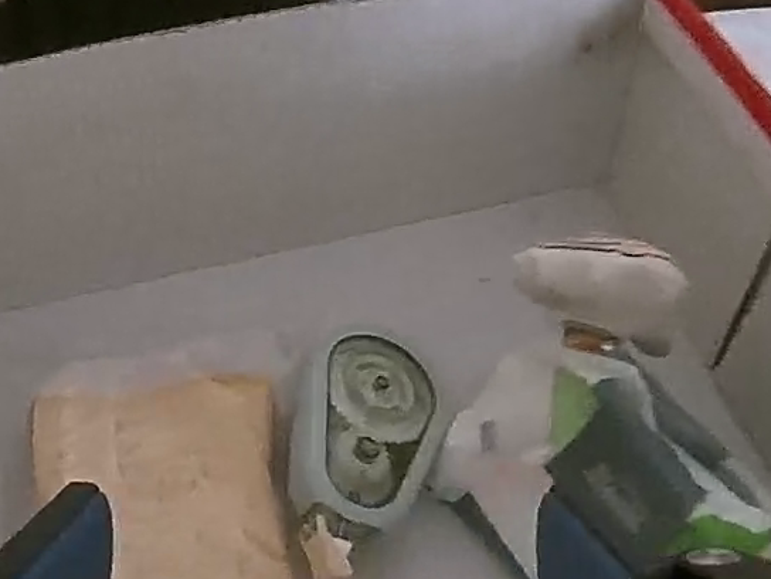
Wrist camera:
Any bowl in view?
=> No
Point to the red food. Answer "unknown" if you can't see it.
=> unknown
